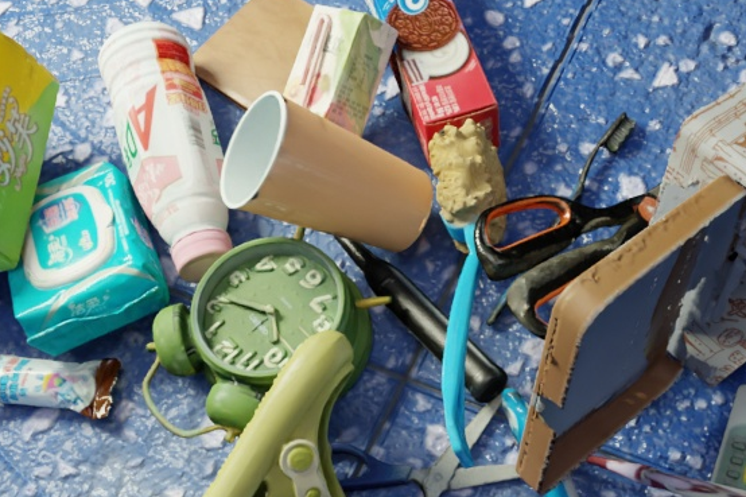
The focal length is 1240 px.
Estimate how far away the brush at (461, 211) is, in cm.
77.7
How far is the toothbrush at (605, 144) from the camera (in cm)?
84.4
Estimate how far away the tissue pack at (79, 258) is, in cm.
83.6
